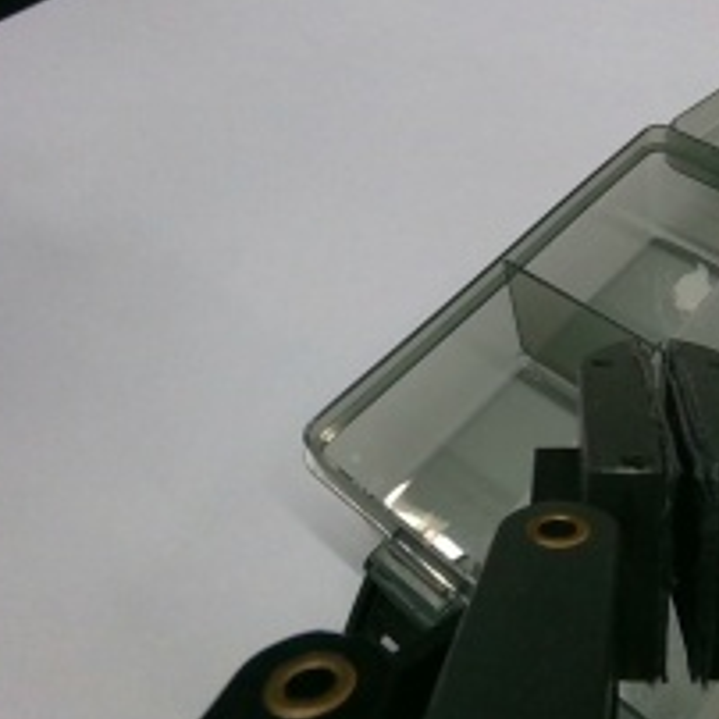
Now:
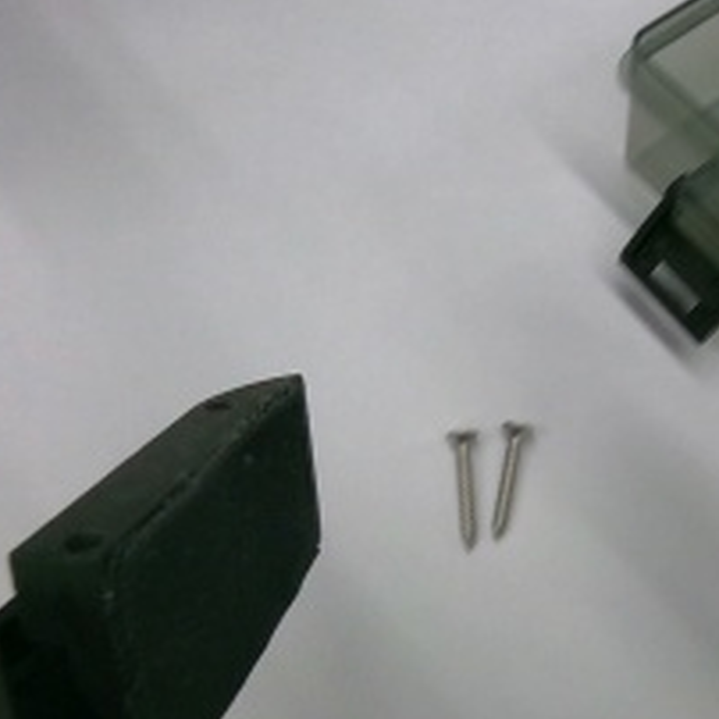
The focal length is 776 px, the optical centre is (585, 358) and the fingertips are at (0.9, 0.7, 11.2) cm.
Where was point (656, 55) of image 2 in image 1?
[344, 432]
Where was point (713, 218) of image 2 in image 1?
[408, 591]
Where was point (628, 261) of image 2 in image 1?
[355, 631]
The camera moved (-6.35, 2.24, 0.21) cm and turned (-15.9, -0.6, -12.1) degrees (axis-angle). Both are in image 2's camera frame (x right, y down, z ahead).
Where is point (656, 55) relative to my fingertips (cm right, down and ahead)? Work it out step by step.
In image 1: (344, 432)
Lens distortion: small
Without the rotation = (344, 432) rotated by (15.9, 0.6, 12.1) degrees = (361, 164)
Shift in x = 361 - 656 = -295 px
Pixels from centre = 361 - 585 = -224 px
Depth = (focal length * move right - pixels from centre * move ahead) / shift = (776 * (-6.35) - (-224) * 0.21) / (-295) = (-4927.6 - (-47.04)) / (-295) = -4880.56 / (-295) = 16.5 cm
Right of the camera = (x - centre x) * depth / focal length = (656 - 585) * 16.5 / 776 = 1.5 cm
Down from the camera = (y - centre y) * depth / focal length = (55 - 358) * 16.5 / 776 = -6.4 cm
Offset = (right, down, depth) - fingertips = (1.5, -6.4, 16.5) - (0.9, 0.7, 11.2) = (0.6, -7.1, 5.3) cm
Between the fingers? no
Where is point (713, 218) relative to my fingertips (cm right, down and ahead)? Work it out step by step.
In image 1: (408, 591)
Lens distortion: small
Without the rotation = (408, 591) rotated by (15.9, 0.6, 12.1) degrees = (402, 331)
Shift in x = 402 - 713 = -311 px
Pixels from centre = 402 - 585 = -183 px
Depth = (focal length * move right - pixels from centre * move ahead) / shift = (776 * (-6.35) - (-183) * 0.21) / (-311) = (-4927.6 - (-38.43)) / (-311) = -4889.17 / (-311) = 15.7 cm
Right of the camera = (x - centre x) * depth / focal length = (713 - 585) * 15.7 / 776 = 2.6 cm
Down from the camera = (y - centre y) * depth / focal length = (218 - 358) * 15.7 / 776 = -2.8 cm
Offset = (right, down, depth) - fingertips = (2.6, -2.8, 15.7) - (0.9, 0.7, 11.2) = (1.7, -3.5, 4.5) cm
Between the fingers? no
